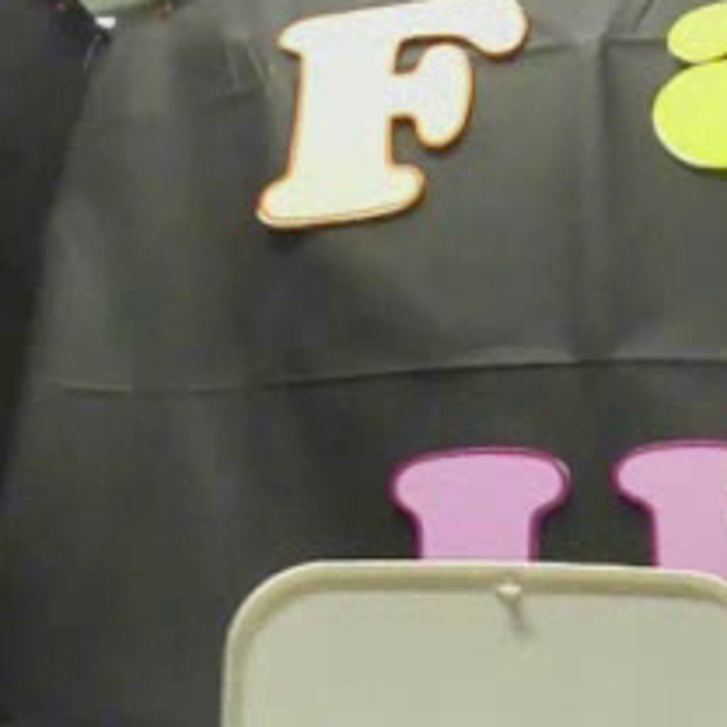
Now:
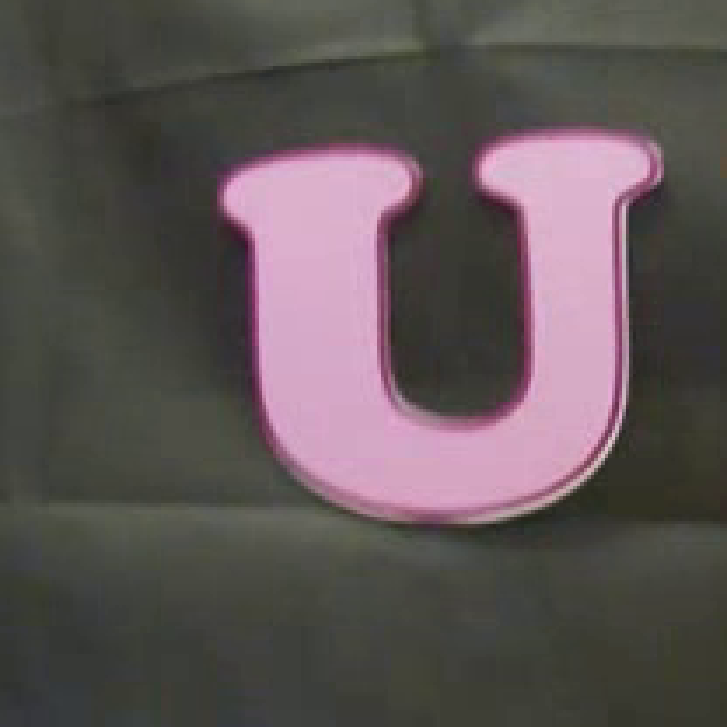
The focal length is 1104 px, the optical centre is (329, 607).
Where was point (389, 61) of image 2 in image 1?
[545, 369]
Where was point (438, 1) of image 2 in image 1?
[587, 313]
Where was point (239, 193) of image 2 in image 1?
[410, 484]
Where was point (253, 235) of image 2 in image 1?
[421, 523]
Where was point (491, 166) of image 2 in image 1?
[628, 471]
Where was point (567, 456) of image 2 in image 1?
out of view
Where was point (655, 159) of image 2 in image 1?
out of view
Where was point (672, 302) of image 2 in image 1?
out of view
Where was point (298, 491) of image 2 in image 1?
out of view
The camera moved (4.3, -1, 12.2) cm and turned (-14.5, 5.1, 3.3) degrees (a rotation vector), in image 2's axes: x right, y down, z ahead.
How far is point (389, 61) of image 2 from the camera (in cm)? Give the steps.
Match in image 1: (545, 369)
Lens distortion: too large to triangulate
Estimated depth ≈ 73.2 cm
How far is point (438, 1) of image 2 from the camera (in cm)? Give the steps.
Match in image 1: (587, 313)
Lens distortion: too large to triangulate
Estimated depth ≈ 70.8 cm
